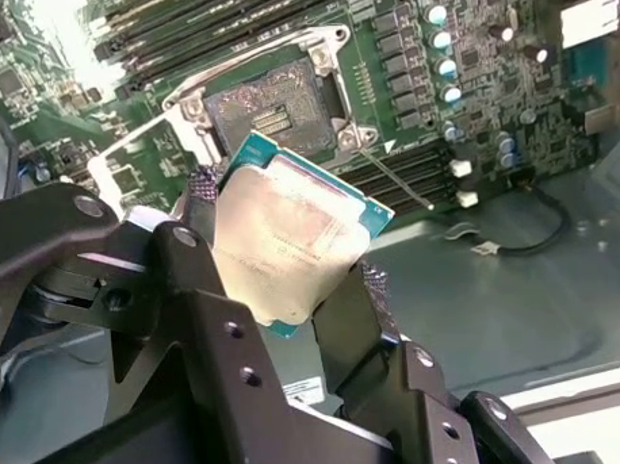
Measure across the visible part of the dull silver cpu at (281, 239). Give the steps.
Actual size ≈ 4.2 cm
Edge pixels: (215, 200), (343, 276)
Size in pixels = √((343 − 215)² + (276 − 200)²) = 149 px
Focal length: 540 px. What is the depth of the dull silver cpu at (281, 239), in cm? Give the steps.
Distance from the camera = focal length × actual size ÷ size in pixels = 540 × 4.2 ÷ 149 = 15.2 cm
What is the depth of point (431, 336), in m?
0.253
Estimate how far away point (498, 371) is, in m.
0.222
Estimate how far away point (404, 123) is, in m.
0.284
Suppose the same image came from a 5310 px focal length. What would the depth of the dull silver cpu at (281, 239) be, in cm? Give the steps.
Distance from the camera = focal length × actual size ÷ size in pixels = 5310 × 4.2 ÷ 149 = 149.7 cm
